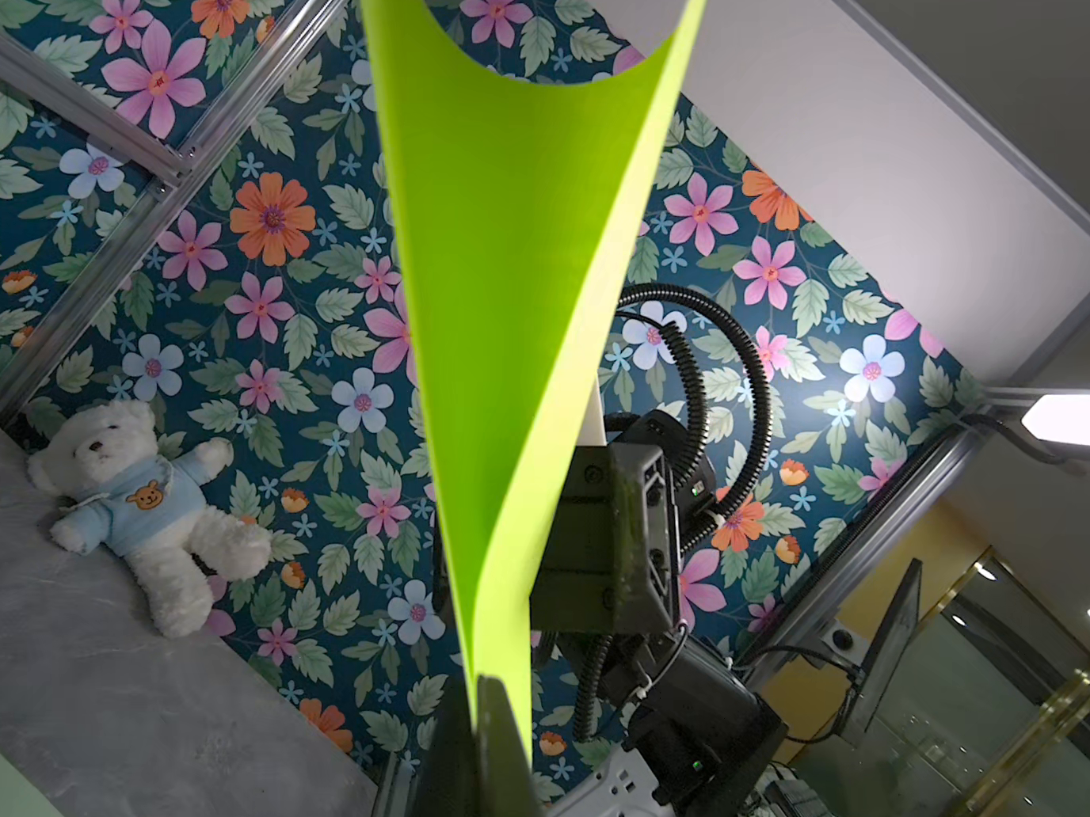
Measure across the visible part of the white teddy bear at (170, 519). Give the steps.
Physical size ≈ 28.6 cm
Edge pixels: (69, 419), (230, 579)
Size in the image = √((230 − 69)² + (579 − 419)²) = 227 px
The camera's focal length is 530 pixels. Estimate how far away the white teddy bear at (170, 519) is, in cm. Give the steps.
Depth = focal length × physical size ÷ size in the image = 530 × 28.6 ÷ 227 = 66.8 cm
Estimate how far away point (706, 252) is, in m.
0.735
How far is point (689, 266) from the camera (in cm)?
73.7
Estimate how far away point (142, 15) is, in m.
0.543
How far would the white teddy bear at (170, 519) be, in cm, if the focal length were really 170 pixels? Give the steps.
Depth = focal length × physical size ÷ size in the image = 170 × 28.6 ÷ 227 = 21.4 cm
